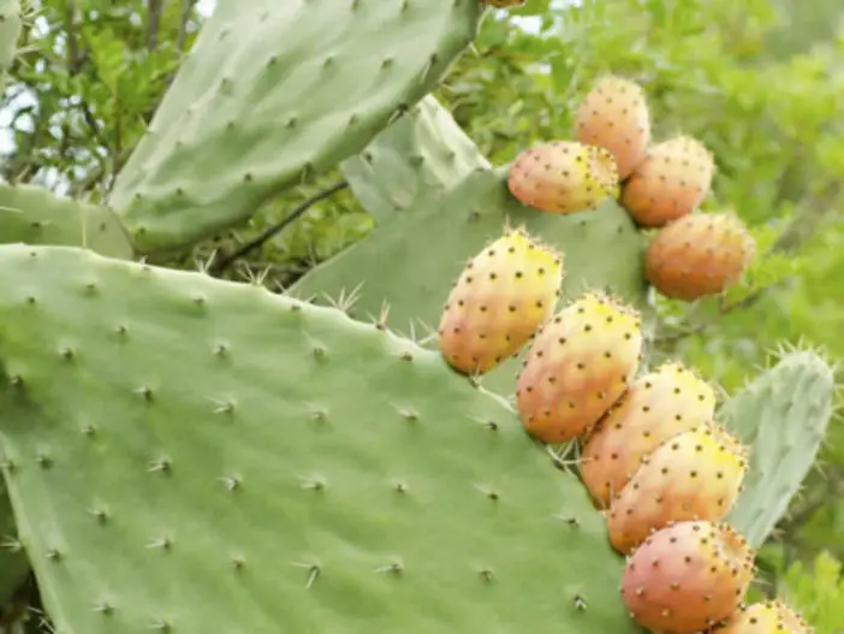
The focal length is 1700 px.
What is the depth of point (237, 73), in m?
0.900
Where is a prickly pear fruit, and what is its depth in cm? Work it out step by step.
Pixel: (578, 367)
Opposite edges: (533, 434), (620, 303)
Span in pixels = √((620 - 533)² + (434 - 303)²) = 157 px
Physical span ≈ 7.0 cm
Distance = focal length · physical span / span in pixels = 1700 · 7.0 / 157 = 75.8 cm
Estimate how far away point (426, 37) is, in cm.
87.3
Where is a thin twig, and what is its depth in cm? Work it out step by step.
Pixel: (275, 229)
Opposite edges: (211, 273), (344, 181)
Span in pixels = √((344 - 211)² + (273 - 181)²) = 162 px
Physical span ≈ 9.9 cm
Distance = focal length · physical span / span in pixels = 1700 · 9.9 / 162 = 103.9 cm
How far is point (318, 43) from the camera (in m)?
0.896
